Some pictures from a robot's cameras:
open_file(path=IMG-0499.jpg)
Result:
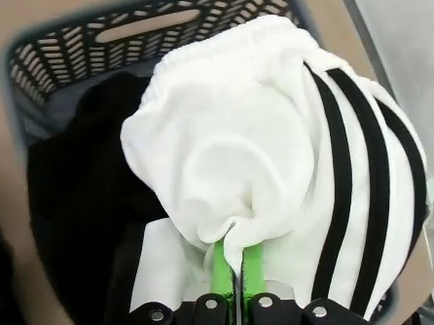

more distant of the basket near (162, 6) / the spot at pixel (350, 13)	the spot at pixel (350, 13)
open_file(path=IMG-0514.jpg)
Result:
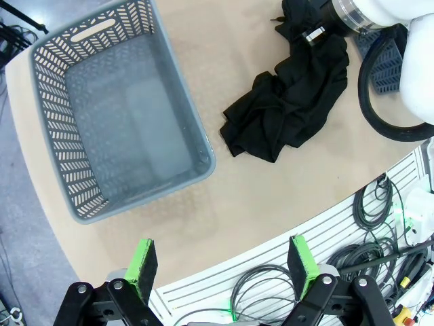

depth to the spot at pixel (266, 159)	45 centimetres
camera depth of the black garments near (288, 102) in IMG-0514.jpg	41 centimetres
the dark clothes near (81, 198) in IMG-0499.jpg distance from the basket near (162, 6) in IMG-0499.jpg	15 centimetres
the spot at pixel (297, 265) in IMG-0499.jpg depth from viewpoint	14 centimetres
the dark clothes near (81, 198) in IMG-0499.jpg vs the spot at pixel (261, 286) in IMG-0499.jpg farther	the dark clothes near (81, 198) in IMG-0499.jpg
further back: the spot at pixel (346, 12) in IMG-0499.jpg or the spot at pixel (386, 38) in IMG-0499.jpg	the spot at pixel (386, 38) in IMG-0499.jpg
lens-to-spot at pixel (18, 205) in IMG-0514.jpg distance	118 centimetres
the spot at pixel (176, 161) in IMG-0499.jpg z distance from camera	14 centimetres
